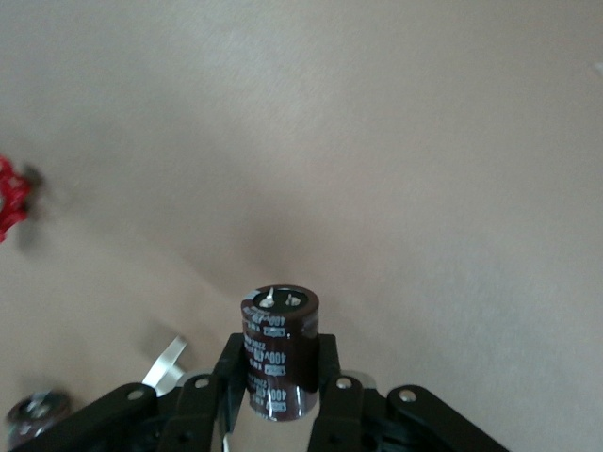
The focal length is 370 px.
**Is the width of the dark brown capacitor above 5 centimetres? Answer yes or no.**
No.

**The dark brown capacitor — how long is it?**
5.2 centimetres.

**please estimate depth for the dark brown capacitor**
13.1 centimetres.

